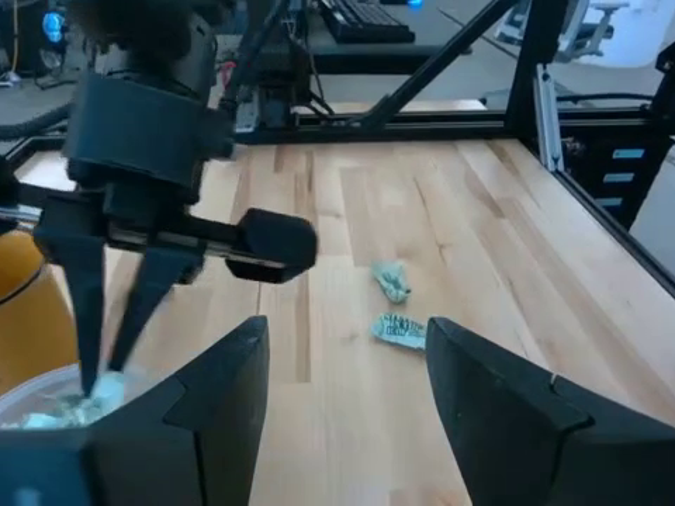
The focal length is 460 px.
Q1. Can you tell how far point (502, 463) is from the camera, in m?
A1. 0.075 m

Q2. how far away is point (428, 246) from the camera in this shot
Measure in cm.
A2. 46.8 cm

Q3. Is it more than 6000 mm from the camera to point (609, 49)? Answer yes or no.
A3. no

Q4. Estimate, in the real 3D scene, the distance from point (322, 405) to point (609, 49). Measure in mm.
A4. 3348 mm

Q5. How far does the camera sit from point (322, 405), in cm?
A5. 31.4 cm

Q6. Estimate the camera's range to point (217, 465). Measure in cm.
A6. 6.4 cm

